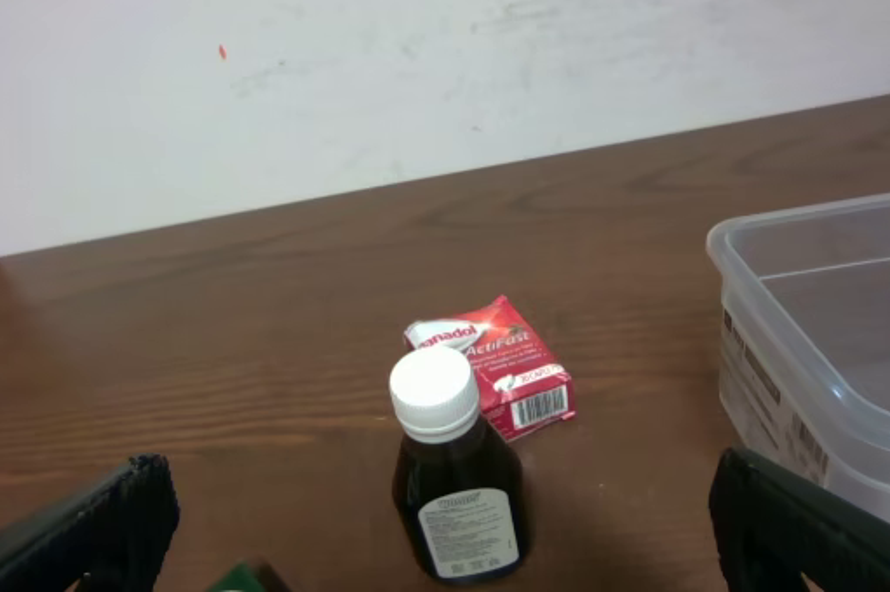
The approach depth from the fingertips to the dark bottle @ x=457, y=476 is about 8cm.
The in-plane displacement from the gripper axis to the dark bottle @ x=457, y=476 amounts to 1cm to the right and 8cm down.
